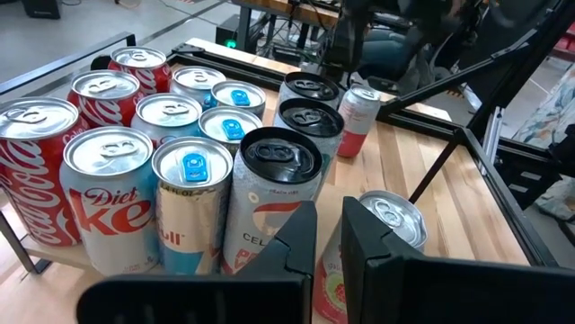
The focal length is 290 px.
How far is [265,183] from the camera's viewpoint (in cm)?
16.9

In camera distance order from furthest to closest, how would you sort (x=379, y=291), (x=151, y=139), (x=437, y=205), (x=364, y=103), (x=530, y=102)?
(x=530, y=102) → (x=437, y=205) → (x=364, y=103) → (x=151, y=139) → (x=379, y=291)

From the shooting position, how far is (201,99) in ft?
0.955

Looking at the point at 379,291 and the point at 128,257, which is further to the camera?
the point at 128,257

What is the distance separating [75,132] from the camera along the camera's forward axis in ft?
0.700

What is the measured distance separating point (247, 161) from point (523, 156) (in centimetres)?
78.9

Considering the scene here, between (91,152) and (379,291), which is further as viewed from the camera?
(91,152)

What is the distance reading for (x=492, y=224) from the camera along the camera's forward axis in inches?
19.37

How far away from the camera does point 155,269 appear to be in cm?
26.3

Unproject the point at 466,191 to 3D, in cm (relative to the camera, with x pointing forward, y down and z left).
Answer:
(55.4, 5.2, -34.1)

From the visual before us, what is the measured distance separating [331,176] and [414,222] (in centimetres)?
28.7

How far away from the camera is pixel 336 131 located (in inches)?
8.77

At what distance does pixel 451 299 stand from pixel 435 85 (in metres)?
0.695

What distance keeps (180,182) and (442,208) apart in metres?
0.464

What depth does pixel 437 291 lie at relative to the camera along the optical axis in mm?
43

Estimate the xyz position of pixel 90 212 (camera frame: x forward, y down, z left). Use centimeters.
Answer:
(19.4, 3.3, 13.4)

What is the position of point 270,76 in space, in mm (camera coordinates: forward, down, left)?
(728, -218, 46)

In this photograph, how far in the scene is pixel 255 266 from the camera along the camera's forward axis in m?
0.061

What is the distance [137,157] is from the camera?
203 mm

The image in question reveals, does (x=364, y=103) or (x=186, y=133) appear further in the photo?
(x=364, y=103)

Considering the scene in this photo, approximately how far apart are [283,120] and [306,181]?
63 millimetres

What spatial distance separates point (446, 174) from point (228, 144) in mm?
517

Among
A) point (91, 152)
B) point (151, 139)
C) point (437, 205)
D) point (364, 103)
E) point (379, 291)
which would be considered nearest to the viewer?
point (379, 291)
